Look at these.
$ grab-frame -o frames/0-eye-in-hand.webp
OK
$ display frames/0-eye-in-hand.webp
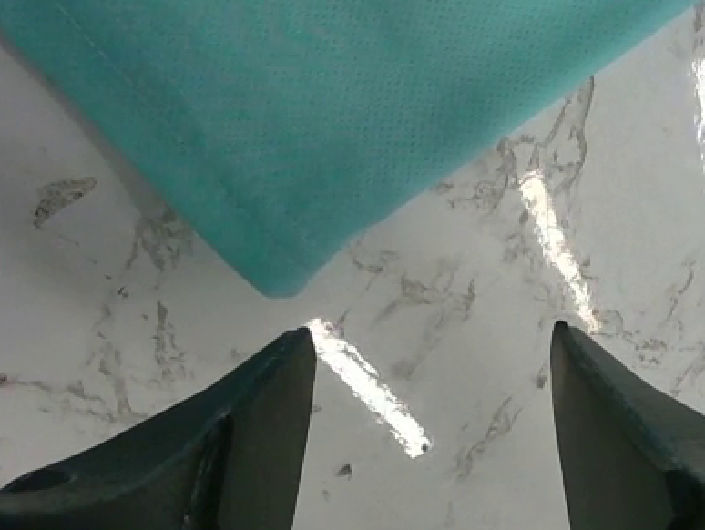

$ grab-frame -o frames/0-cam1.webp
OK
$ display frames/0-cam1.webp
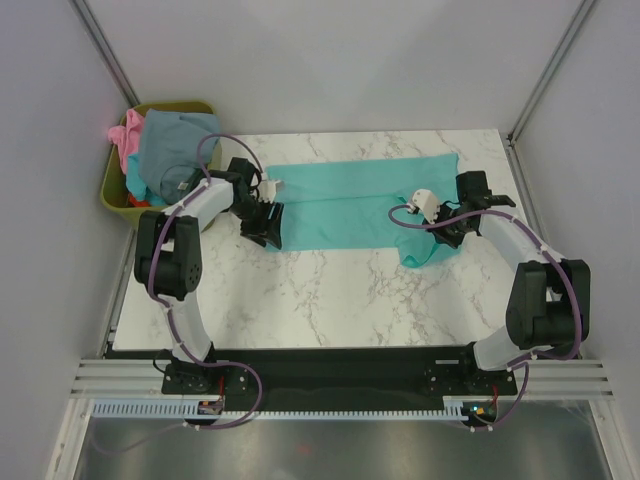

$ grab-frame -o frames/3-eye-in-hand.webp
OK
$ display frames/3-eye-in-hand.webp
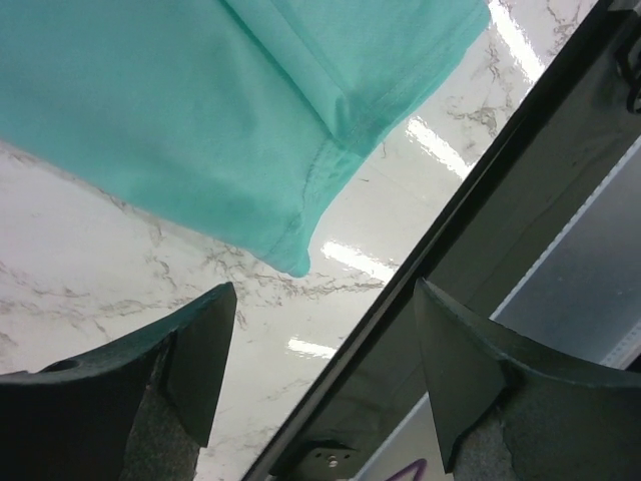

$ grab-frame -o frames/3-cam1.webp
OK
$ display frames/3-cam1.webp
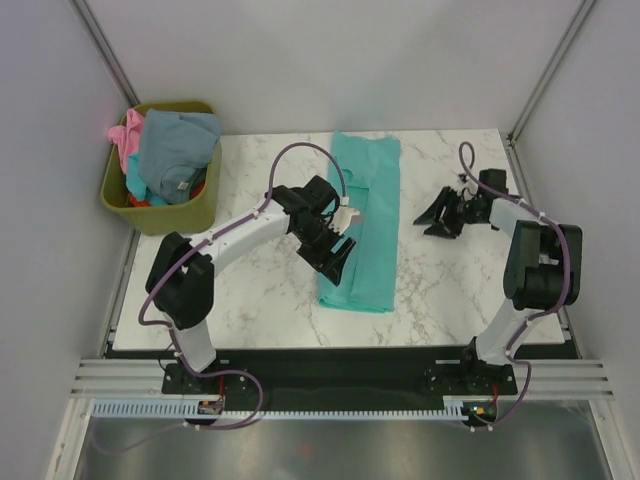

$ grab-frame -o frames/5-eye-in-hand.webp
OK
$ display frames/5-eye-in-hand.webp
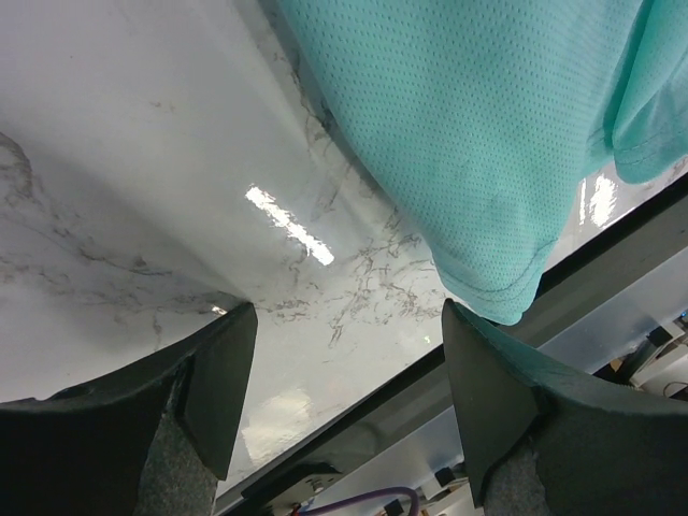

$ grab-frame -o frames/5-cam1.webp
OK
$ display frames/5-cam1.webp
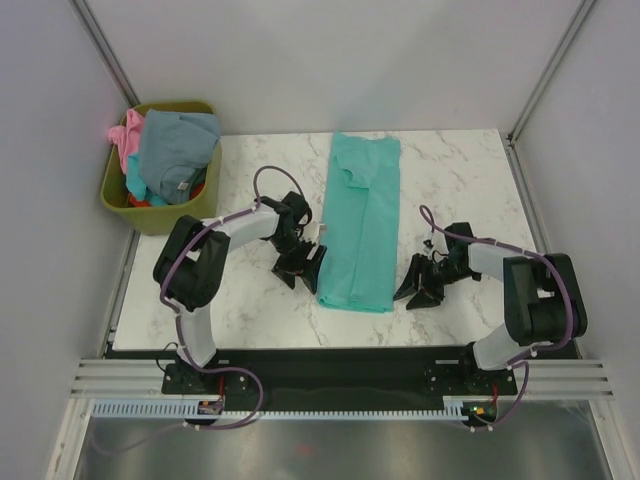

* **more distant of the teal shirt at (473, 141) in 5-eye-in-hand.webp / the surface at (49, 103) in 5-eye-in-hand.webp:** teal shirt at (473, 141) in 5-eye-in-hand.webp
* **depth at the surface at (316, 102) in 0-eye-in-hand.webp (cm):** 15.2
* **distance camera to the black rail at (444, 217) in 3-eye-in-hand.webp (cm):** 30.4
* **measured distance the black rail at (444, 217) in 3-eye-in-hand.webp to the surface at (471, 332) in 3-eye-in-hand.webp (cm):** 22.1
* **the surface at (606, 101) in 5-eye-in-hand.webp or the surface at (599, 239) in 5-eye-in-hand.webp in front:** surface at (606, 101) in 5-eye-in-hand.webp
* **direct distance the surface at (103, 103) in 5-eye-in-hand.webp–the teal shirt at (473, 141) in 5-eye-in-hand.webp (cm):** 8.4
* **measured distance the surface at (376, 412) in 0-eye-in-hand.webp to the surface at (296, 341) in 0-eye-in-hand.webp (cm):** 8.8
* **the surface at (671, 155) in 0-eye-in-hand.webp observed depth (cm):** 19.9
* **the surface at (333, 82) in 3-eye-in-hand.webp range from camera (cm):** 20.0
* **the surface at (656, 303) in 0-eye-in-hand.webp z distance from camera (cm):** 23.6
